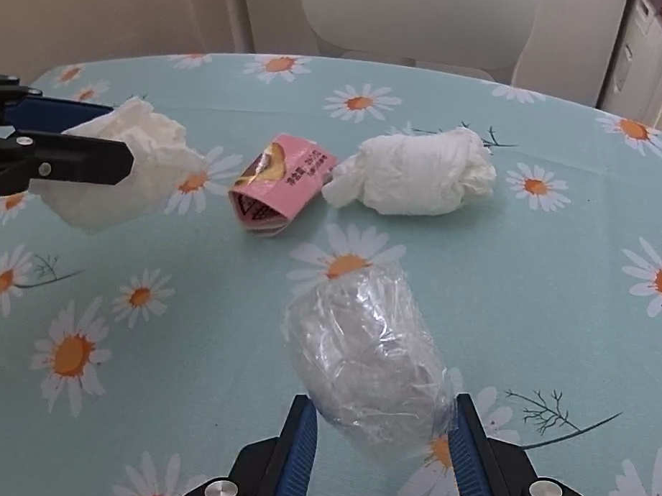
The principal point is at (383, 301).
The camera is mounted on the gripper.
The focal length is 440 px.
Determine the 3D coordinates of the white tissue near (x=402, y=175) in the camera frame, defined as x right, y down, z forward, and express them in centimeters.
[1.4, -6.1, 21.3]
